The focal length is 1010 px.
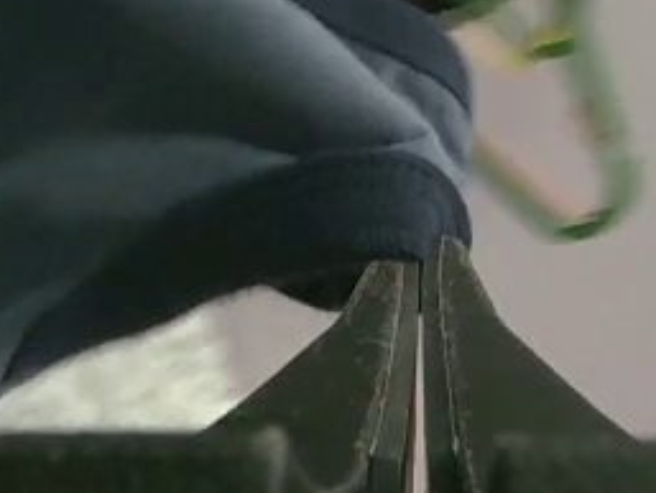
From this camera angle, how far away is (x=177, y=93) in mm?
183

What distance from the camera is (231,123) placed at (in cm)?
18.0

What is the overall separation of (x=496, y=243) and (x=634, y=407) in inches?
5.51

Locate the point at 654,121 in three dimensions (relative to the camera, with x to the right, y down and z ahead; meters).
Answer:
(0.204, -0.078, 0.608)

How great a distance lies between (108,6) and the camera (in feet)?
0.61

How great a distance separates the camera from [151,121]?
7.28 inches

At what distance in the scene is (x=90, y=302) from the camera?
0.607 feet

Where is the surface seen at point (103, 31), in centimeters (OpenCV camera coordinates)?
(-4.1, -4.0, 18.8)

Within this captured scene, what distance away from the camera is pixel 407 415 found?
8.7cm

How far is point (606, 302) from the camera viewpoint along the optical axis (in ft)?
2.14

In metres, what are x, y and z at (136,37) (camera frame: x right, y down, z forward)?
(-0.035, -0.039, 0.185)

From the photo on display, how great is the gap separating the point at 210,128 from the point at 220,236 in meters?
0.03

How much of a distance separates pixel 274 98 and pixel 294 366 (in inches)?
3.45

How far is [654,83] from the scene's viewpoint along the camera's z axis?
60.2cm

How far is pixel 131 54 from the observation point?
7.30 inches

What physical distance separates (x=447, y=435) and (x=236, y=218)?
0.08 meters

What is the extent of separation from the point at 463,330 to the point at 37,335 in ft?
0.37
